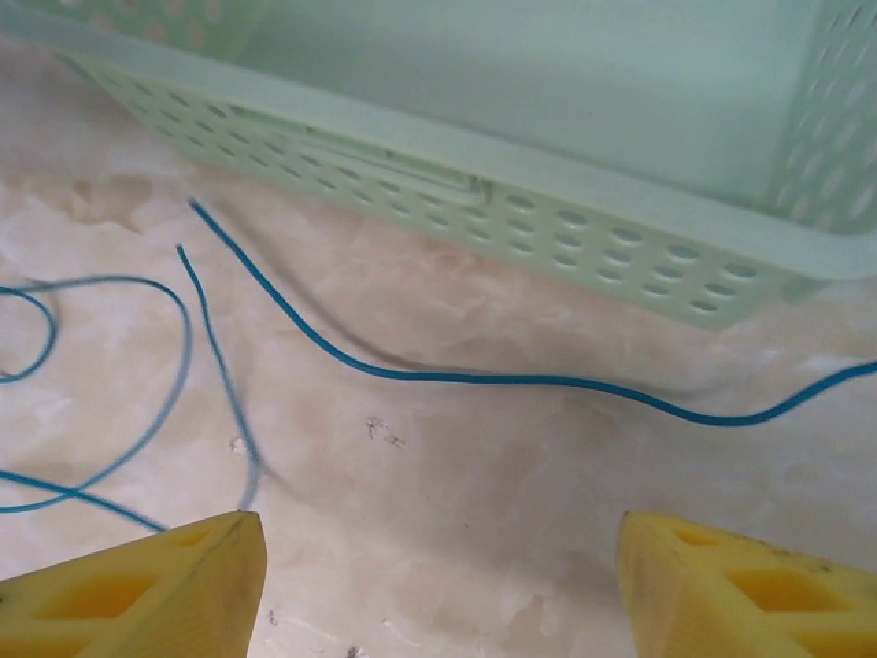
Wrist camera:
Question: If the gripper were to line up with the pale green basket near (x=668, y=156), would it shift left or right?
Answer: Right.

Question: How far should the end effector advance along its axis to be level with the pale green basket?
Answer: 14.3 centimeters.

Question: Which way, up or down in the wrist camera picture, should the jaws move so they point straight at the pale green basket?
Answer: Up.

